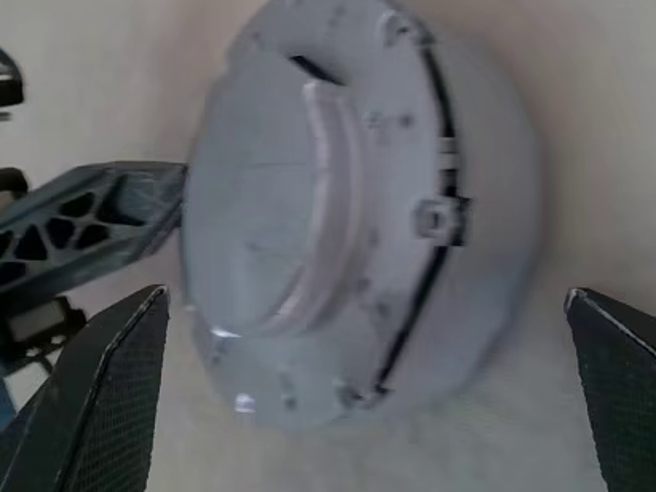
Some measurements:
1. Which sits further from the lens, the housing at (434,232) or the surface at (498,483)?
The farther one is the surface at (498,483).
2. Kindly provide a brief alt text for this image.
Grey cylindrical housing viewed between dark gripper fingers
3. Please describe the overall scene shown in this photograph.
A round grey mechanical housing with a raised curved ridge and a dark seam rests on a pale, blurry surface. A dark arm with triangular cutouts reaches in from the left and meets the housing. Two dark, textured gripper fingers are visible at the lower left and right edges.
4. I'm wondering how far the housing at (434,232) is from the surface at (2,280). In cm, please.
11.6 cm or so.
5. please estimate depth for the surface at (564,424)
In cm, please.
Somewhere near 10.7 cm.
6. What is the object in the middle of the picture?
A round grey mechanical housing
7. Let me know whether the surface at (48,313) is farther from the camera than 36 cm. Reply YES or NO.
NO
